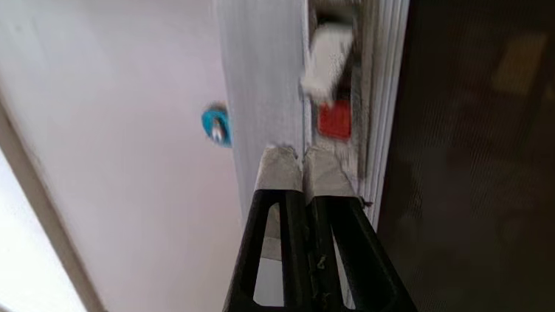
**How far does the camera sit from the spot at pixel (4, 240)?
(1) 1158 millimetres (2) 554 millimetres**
(1)

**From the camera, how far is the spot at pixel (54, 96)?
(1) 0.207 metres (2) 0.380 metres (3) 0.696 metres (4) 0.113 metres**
(3)

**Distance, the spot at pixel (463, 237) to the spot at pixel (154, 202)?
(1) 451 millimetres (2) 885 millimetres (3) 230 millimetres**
(1)

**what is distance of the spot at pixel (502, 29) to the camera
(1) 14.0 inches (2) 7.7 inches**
(1)

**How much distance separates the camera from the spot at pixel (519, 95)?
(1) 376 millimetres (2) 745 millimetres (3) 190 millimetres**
(1)

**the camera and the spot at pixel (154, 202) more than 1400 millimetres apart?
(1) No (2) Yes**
(1)

